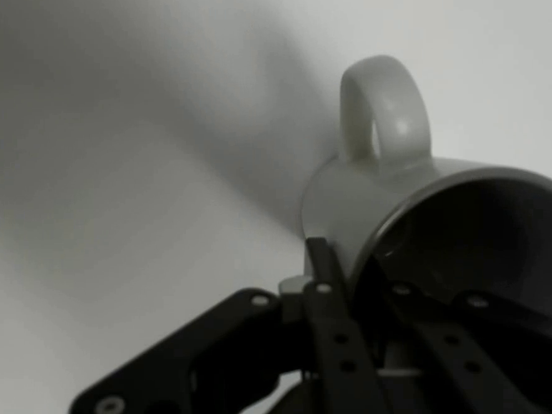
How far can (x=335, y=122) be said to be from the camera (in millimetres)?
258

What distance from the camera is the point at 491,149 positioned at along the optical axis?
0.269 m

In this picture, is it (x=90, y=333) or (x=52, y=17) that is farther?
(x=90, y=333)

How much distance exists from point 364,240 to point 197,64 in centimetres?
15.3

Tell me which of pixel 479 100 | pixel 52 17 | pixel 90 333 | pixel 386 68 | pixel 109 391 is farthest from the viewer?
pixel 90 333

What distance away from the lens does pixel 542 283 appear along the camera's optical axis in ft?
0.561

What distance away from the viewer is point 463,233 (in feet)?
0.685

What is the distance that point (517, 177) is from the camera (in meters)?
0.140

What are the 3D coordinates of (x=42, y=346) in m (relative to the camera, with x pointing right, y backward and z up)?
(-0.148, -0.282, -0.089)

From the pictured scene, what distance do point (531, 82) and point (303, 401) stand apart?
244 mm

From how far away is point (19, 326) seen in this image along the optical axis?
0.277 meters

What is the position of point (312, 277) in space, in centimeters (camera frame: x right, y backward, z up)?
(1.1, -14.3, -2.2)

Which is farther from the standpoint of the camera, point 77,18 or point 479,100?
point 479,100

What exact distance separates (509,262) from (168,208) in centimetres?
17.5

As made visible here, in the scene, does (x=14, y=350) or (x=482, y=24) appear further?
(x=14, y=350)

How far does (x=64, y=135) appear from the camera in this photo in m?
0.249

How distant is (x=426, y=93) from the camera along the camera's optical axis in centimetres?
25.8

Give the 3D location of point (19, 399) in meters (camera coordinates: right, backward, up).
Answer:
(-0.168, -0.292, -0.127)

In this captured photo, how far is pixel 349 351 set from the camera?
0.309 ft

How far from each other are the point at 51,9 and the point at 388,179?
0.193 metres

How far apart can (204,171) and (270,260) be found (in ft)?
0.221

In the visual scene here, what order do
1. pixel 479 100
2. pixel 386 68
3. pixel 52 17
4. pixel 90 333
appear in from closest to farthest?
pixel 386 68
pixel 52 17
pixel 479 100
pixel 90 333

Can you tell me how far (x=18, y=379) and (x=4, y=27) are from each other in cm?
21.3
